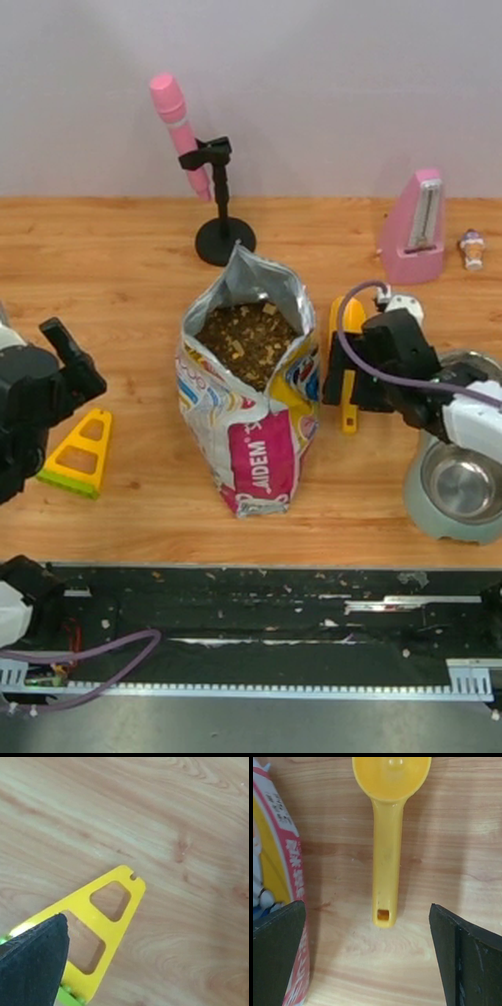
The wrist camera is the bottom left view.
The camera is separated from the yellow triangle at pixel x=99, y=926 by 367 millimetres.
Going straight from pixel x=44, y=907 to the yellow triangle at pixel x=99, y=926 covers 56 millimetres.
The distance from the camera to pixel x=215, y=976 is 393 millimetres.
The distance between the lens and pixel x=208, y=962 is 394 millimetres.
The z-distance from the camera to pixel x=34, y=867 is 382 millimetres.
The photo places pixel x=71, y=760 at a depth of 408 millimetres.
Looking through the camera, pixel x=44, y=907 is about 377 millimetres away.
